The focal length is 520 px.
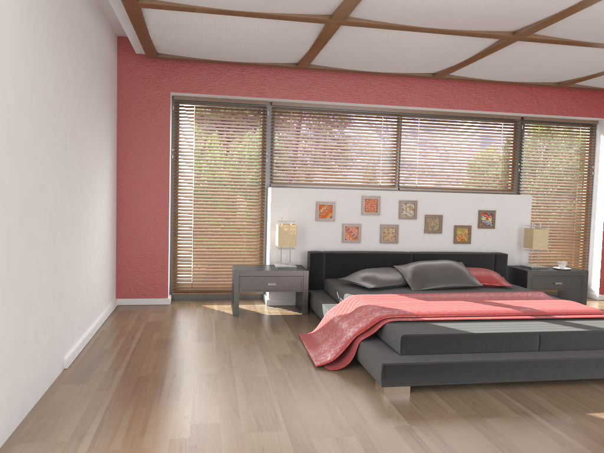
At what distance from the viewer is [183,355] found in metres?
3.62

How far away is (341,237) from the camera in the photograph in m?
5.42

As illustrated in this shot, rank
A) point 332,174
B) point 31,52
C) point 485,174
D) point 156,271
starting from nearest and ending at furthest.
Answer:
1. point 31,52
2. point 156,271
3. point 332,174
4. point 485,174

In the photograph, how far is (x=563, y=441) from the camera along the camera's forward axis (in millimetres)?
2492

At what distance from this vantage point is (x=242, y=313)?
494 cm

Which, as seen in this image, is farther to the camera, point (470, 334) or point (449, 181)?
point (449, 181)

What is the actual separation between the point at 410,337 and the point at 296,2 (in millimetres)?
2199

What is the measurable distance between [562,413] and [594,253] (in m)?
4.02

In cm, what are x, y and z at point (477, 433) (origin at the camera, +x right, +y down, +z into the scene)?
(85, 101, 255)

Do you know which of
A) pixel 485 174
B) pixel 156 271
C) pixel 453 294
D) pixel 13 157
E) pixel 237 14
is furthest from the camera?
pixel 485 174

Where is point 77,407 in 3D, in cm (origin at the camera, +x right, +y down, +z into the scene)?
(-117, 94, 272)

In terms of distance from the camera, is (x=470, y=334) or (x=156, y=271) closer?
(x=470, y=334)

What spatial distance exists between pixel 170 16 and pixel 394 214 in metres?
2.96

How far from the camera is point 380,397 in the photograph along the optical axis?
2.98 metres

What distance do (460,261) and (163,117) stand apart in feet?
11.0

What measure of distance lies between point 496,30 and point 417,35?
57 cm

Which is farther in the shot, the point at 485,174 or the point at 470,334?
the point at 485,174

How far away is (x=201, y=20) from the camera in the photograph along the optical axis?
12.3ft

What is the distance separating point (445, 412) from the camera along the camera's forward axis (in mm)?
2796

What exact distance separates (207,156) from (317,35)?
1879mm

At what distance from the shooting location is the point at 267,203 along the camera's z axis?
5553mm

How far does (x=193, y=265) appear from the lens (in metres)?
5.43

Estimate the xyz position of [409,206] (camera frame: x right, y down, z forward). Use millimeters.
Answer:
(1138, -215, 5528)
